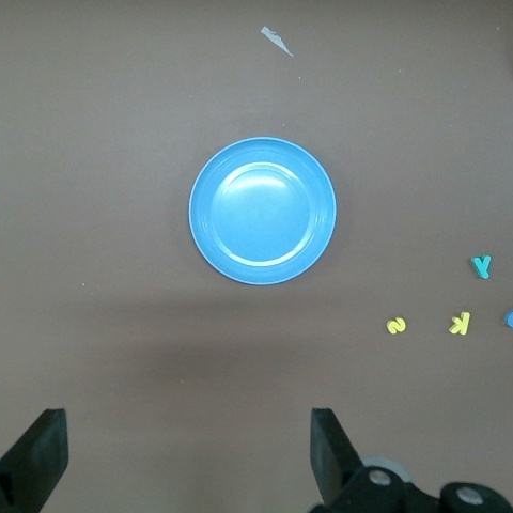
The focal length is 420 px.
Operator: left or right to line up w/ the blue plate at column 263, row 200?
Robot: Right.
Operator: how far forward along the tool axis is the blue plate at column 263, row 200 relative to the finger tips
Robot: 16.4 inches.
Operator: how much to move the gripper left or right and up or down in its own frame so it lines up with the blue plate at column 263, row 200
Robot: Right 2.9 inches / up 4.3 inches.
